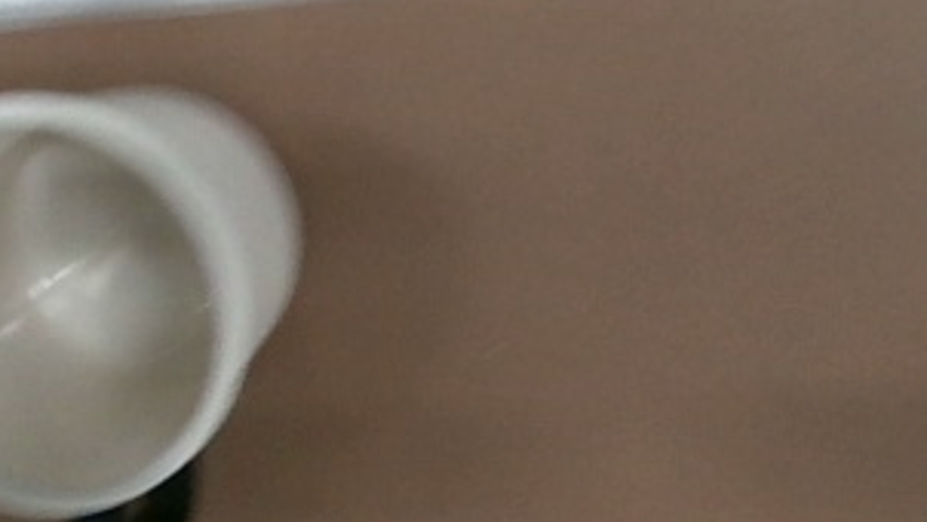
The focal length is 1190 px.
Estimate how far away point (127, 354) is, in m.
0.346
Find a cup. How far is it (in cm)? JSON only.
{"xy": [65, 268], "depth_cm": 34.2}
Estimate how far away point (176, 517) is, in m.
0.341
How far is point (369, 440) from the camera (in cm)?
34.9
